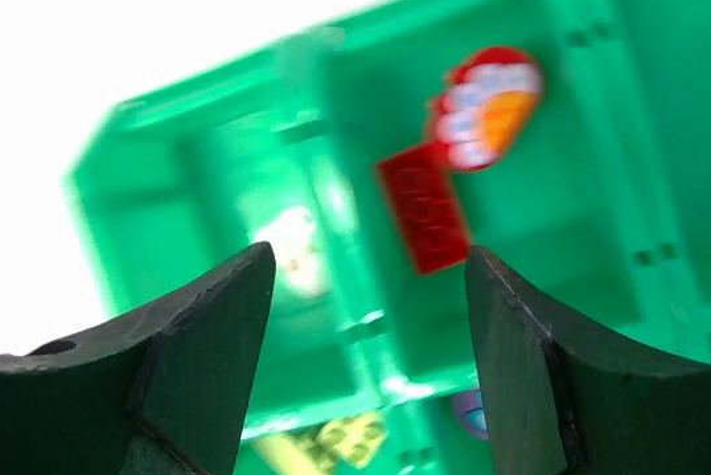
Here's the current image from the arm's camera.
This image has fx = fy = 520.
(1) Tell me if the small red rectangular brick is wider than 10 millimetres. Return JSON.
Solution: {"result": true}
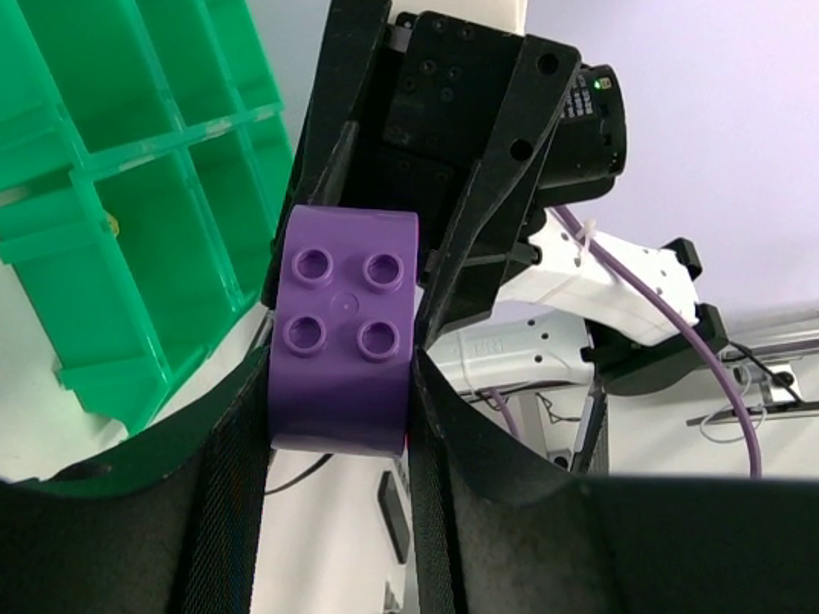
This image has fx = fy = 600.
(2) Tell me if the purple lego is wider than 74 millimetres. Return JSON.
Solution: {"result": false}
